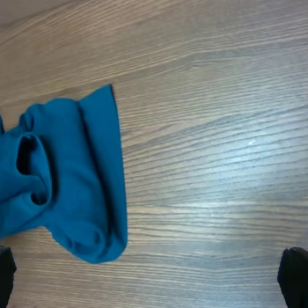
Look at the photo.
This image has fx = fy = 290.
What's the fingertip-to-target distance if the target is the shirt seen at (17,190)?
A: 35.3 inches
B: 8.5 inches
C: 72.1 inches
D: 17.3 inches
D
